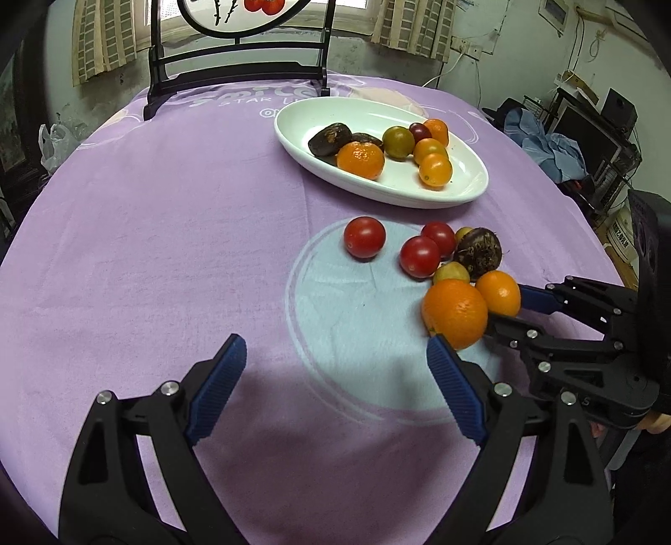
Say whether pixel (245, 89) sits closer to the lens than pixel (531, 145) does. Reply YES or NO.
YES
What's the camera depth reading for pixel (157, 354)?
roughly 12.0 cm
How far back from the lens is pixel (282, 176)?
roughly 23.1 cm
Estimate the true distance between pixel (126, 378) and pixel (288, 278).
roughly 12.8 cm
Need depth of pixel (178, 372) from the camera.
roughly 11.7 cm
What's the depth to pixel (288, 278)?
roughly 16.8 cm
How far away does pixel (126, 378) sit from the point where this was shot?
roughly 10.5 cm
